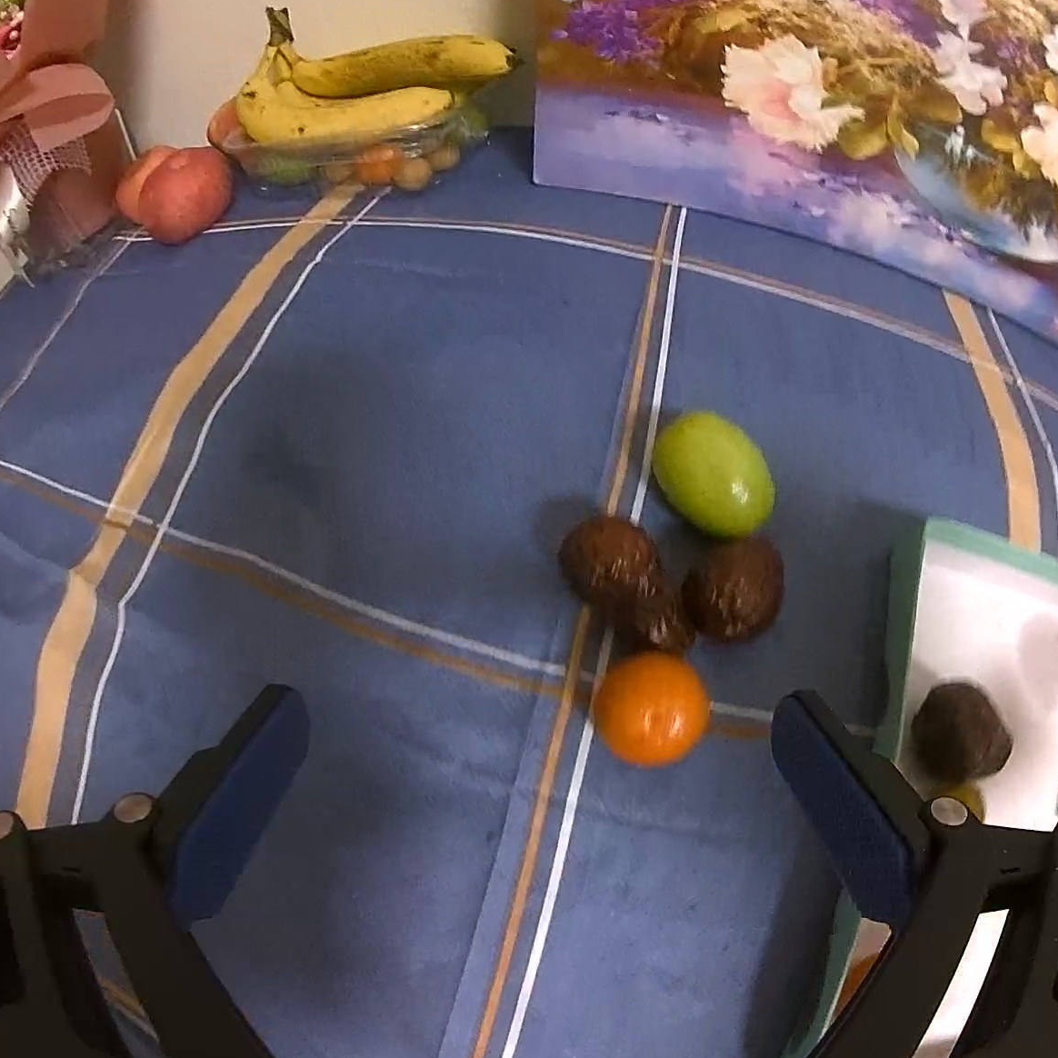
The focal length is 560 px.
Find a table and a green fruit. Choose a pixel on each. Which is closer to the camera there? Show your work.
Table: pixel (345, 450), depth: about 22.3 cm
Green fruit: pixel (713, 474), depth: about 18.3 cm
Compare the depths: 18.3 < 22.3
Closer: green fruit
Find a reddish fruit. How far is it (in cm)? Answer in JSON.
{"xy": [174, 193], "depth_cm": 27.9}
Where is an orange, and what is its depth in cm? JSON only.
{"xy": [652, 709], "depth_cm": 15.3}
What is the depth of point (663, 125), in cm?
26.4
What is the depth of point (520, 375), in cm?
23.7
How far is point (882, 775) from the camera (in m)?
0.071
